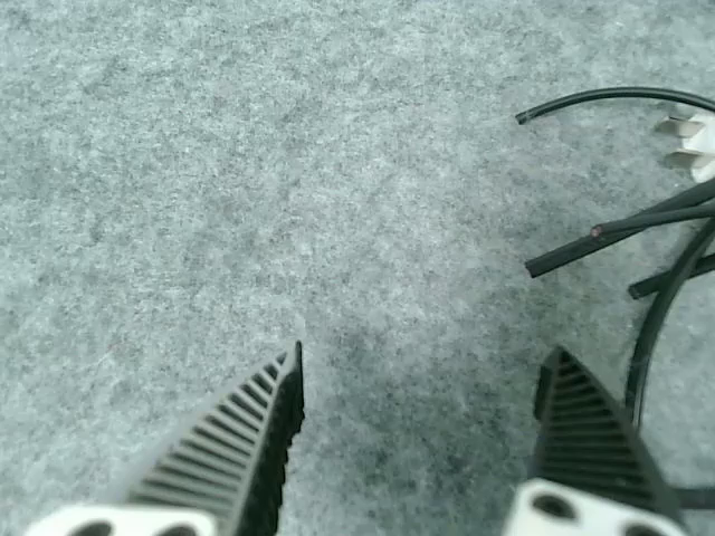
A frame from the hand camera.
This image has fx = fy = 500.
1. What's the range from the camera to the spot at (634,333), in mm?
Depth: 156mm.
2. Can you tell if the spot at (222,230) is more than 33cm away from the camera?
No.
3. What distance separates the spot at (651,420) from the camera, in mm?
Somewhere near 148mm.
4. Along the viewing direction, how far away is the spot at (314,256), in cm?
16.6cm or so.
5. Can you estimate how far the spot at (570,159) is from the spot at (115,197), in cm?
Around 15.7cm, point to point.
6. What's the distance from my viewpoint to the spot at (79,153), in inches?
7.1in, roughly.
